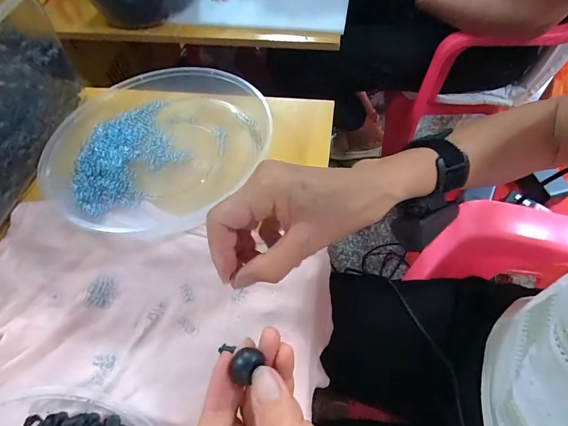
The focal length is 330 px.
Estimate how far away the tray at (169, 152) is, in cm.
37.2
